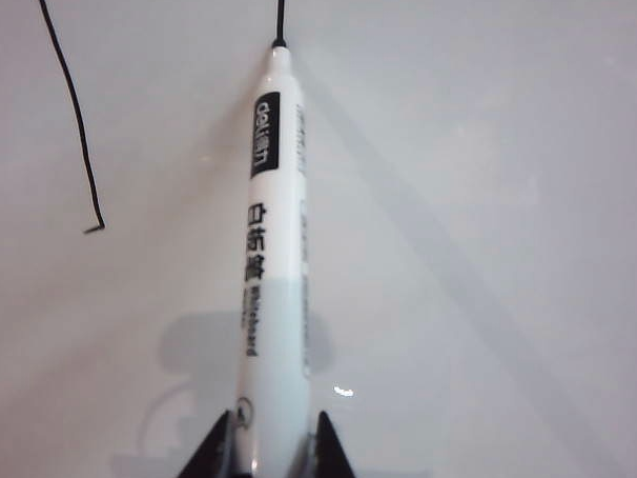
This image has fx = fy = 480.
### Is it the case that the marker pen at pixel (271, 247) is closer to the camera than the point at (77, 98)? Return a boolean.
true

### What's the distance from my viewpoint to the point at (260, 359), in millimeters? Digits only.
97

### Distance from camera: which is greater, the point at (33, 111) or the point at (17, 241)?
point at (17, 241)

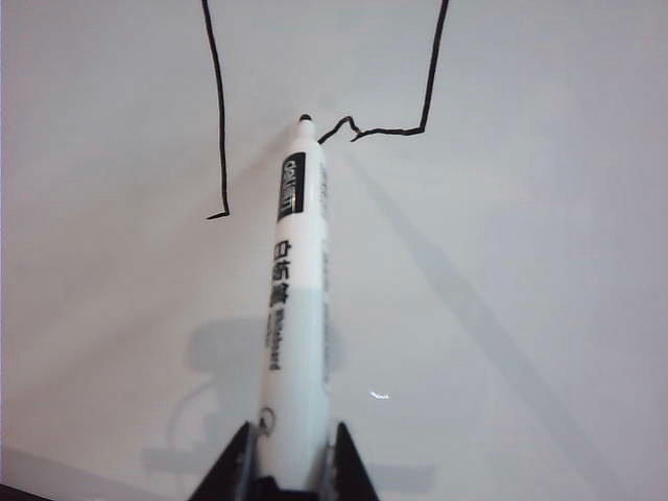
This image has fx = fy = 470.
### Is it the case that the point at (127, 401) is closer to the camera than the marker pen at pixel (292, 312)? Return a boolean.
false

### What's the distance from my viewpoint to the point at (41, 253), in millimeters? Digits only.
333

### Distance from camera: which is greater, the point at (527, 470) or the point at (173, 437)?
point at (173, 437)

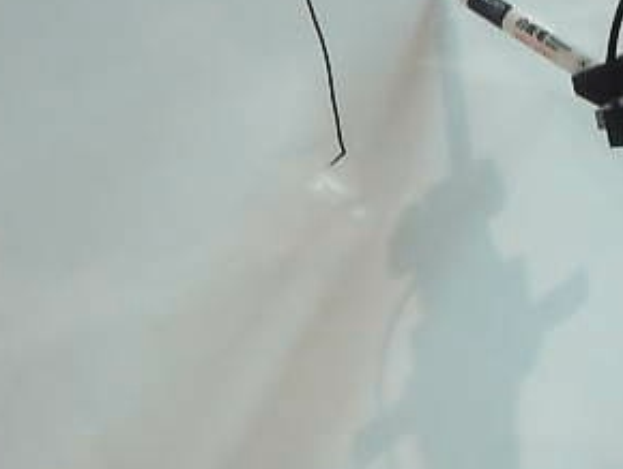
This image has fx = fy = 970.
### Is it the case that the point at (568, 388) is closer to the camera than the marker pen at pixel (523, 26)? Return a boolean.
false

### What's the distance from my viewpoint to the point at (553, 285), in millimeters? Digits only.
680

### Distance from camera: which is greater, the point at (583, 364) or the point at (33, 287)?
point at (583, 364)

